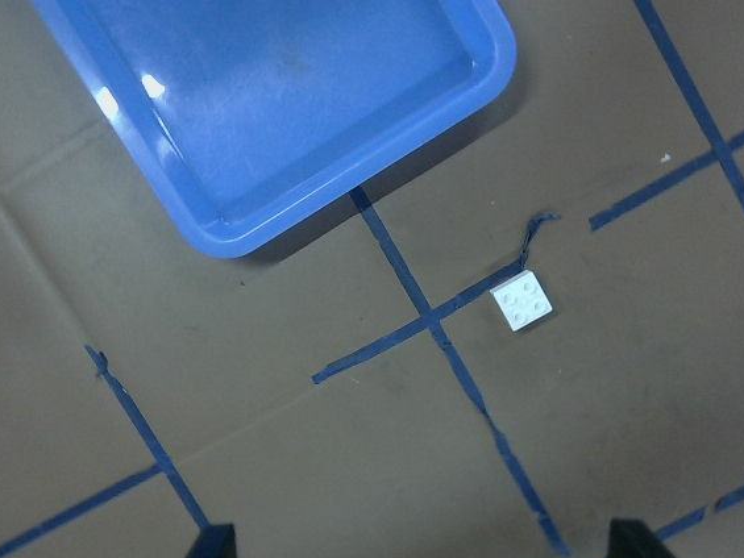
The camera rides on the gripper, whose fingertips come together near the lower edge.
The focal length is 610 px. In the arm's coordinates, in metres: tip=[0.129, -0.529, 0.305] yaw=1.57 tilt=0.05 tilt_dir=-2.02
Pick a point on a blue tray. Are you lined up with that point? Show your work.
Blue tray: at (256, 108)
Where the gripper would land: (408, 354)
Offset right in the picture: about -0.107 m
Offset up in the picture: about 0.186 m
Picture right, in the arm's axes = (cos(yaw), sin(yaw)) = (cos(1.57), sin(1.57)) = (0.001, 1.000)
Picture up, in the arm's axes = (-sin(yaw), cos(yaw)) = (-1.000, 0.001)
Move = offset right * picture right + offset up * picture up = -0.107 * (0.001, 1.000) + 0.186 * (-1.000, 0.001) = (-0.186, -0.107) m
Target = tip + move = (0.129, -0.529) + (-0.186, -0.107) = (-0.057, -0.636) m
Distance to move = sqrt((-0.186)^2 + (-0.107)^2) = 0.215 m
Lined up (within 0.02 m)? 0.215 >= 0.02, so no
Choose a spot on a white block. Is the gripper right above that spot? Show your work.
White block: at (522, 299)
Where the gripper would land: (408, 354)
Offset right in the picture: about 0.082 m
Offset up in the picture: about 0.041 m
Picture right, in the arm's axes = (cos(yaw), sin(yaw)) = (cos(1.57), sin(1.57)) = (0.001, 1.000)
Picture up, in the arm's axes = (-sin(yaw), cos(yaw)) = (-1.000, 0.001)
Move = offset right * picture right + offset up * picture up = 0.082 * (0.001, 1.000) + 0.041 * (-1.000, 0.001) = (-0.041, 0.082) m
Target = tip + move = (0.129, -0.529) + (-0.041, 0.082) = (0.088, -0.447) m
Distance to move = sqrt((-0.041)^2 + 0.082^2) = 0.092 m
Lined up (within 0.02 m)? 0.092 >= 0.02, so no
